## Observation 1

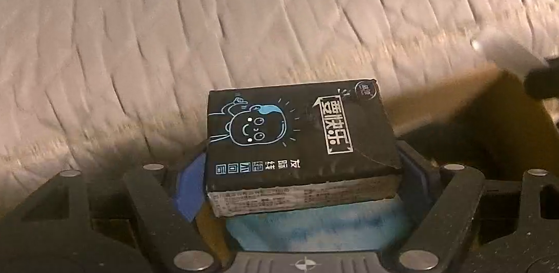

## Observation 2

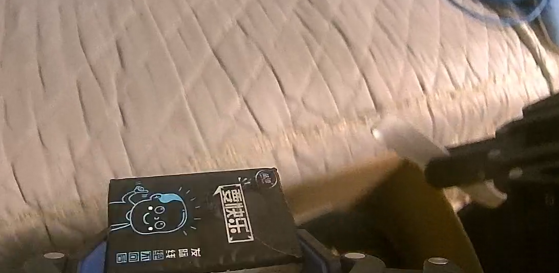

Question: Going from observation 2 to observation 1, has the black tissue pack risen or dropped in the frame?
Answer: risen

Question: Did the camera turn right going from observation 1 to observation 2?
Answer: yes

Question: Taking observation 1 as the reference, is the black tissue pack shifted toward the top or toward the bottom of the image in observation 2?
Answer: toward the bottom

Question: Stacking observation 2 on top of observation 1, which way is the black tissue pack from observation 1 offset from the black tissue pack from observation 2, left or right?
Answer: right

